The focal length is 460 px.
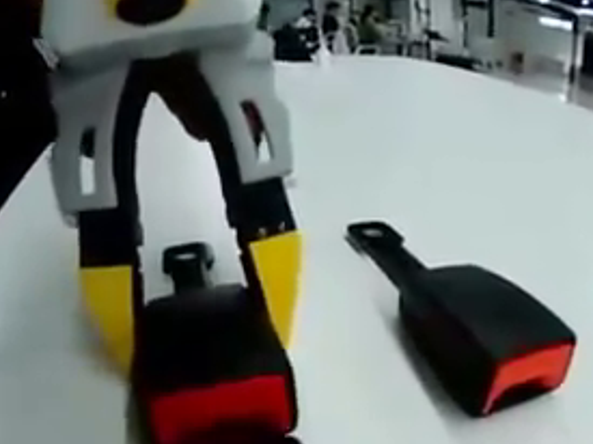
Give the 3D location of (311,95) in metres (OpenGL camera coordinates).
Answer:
(0.030, 0.219, -0.765)

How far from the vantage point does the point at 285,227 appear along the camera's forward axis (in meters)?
0.178

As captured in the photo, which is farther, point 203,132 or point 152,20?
point 203,132

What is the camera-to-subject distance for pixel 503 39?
18.058 feet

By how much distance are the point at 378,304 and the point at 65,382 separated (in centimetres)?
14.9

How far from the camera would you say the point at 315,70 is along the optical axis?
3.793ft

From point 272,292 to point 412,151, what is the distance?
330 millimetres

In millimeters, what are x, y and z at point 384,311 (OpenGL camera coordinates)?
(43, -41, -212)

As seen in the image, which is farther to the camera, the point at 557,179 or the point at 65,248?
the point at 557,179

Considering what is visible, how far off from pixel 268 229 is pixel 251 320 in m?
0.037

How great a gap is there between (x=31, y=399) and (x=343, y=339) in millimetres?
138

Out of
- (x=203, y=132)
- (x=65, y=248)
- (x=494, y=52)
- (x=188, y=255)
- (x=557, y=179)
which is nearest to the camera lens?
(x=203, y=132)

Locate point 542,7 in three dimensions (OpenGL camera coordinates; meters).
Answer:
(3.334, 3.065, -5.013)

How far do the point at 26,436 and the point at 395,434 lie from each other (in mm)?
140

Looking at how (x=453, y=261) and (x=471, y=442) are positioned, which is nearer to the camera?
(x=471, y=442)

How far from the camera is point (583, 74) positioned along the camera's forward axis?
4.849m

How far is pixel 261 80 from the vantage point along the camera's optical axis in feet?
0.594

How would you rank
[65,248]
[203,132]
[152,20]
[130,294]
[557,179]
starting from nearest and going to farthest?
[152,20]
[130,294]
[203,132]
[65,248]
[557,179]

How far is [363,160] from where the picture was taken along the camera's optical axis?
42.9cm

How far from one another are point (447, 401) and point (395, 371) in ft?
0.084

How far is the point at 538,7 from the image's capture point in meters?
5.055

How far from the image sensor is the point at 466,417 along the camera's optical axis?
15.2 cm

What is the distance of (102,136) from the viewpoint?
0.544ft
